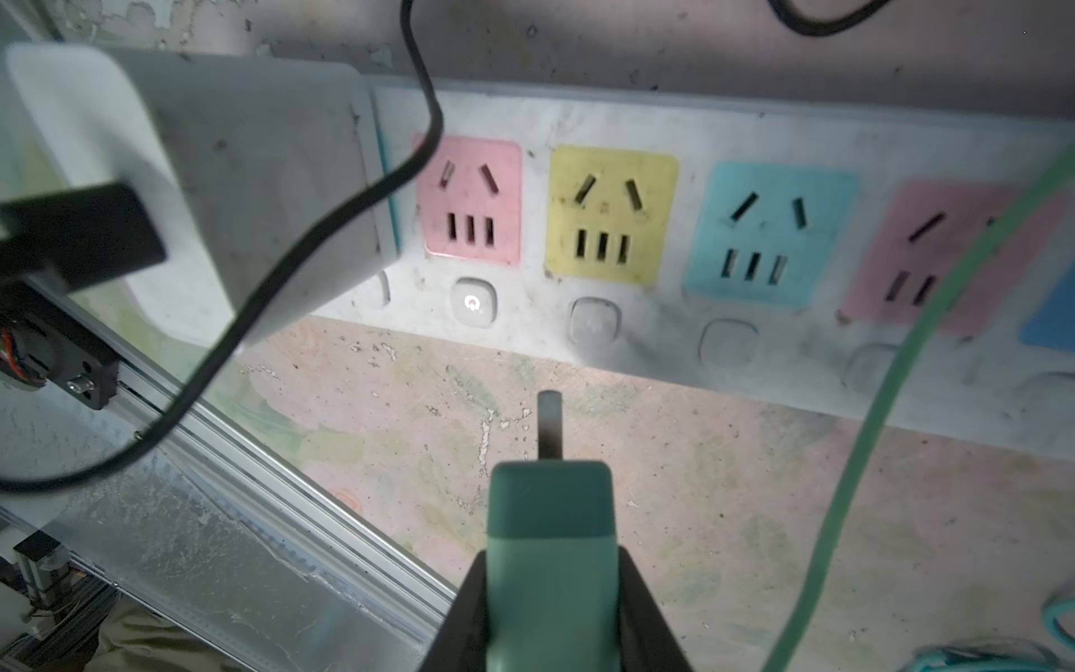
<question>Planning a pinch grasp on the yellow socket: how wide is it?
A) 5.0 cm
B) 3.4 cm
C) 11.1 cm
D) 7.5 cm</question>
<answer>B) 3.4 cm</answer>
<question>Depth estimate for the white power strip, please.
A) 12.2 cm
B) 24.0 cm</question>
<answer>A) 12.2 cm</answer>
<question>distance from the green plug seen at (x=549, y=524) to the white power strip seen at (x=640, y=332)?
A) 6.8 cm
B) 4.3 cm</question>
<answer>A) 6.8 cm</answer>
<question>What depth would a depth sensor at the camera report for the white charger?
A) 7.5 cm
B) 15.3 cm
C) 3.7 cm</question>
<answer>A) 7.5 cm</answer>
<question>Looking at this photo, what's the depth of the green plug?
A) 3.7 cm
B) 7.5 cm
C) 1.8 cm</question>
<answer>B) 7.5 cm</answer>
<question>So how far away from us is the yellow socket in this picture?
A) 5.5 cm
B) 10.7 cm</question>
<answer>B) 10.7 cm</answer>
